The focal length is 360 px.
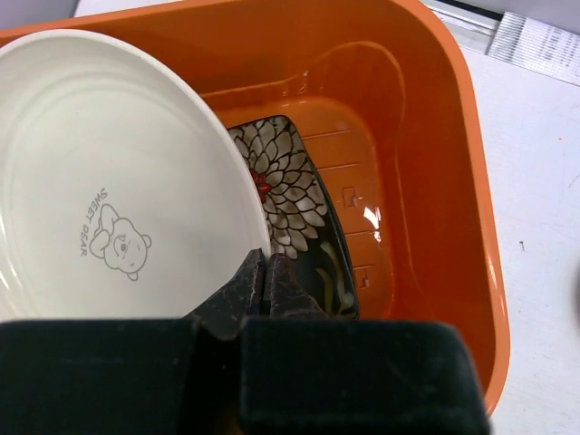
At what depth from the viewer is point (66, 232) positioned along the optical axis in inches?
7.28

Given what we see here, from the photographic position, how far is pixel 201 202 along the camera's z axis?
0.161m

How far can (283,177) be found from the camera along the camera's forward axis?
0.303 metres

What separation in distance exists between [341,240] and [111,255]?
17.9 centimetres

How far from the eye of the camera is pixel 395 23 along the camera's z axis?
20.1 centimetres

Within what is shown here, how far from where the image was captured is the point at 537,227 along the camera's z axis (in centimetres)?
35.4

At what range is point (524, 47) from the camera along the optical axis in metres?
0.363

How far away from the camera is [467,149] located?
0.616 ft

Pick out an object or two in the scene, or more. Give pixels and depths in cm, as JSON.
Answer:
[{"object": "black square plate", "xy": [299, 213], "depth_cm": 30.4}, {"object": "cream plate", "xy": [100, 163], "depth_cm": 17.4}, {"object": "orange bin", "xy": [435, 181], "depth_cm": 22.7}]

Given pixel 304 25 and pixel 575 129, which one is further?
pixel 575 129

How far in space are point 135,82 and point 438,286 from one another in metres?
0.220

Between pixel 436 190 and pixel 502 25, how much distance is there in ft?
0.864

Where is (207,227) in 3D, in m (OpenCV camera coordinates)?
(-0.034, 0.003, 0.162)

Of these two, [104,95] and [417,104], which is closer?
[104,95]

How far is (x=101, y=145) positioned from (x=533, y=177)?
386 mm

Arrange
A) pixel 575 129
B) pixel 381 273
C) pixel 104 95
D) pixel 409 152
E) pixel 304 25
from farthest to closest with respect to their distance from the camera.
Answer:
1. pixel 575 129
2. pixel 381 273
3. pixel 409 152
4. pixel 304 25
5. pixel 104 95

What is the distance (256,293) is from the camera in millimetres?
99

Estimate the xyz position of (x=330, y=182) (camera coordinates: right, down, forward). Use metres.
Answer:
(0.044, -0.036, 0.333)
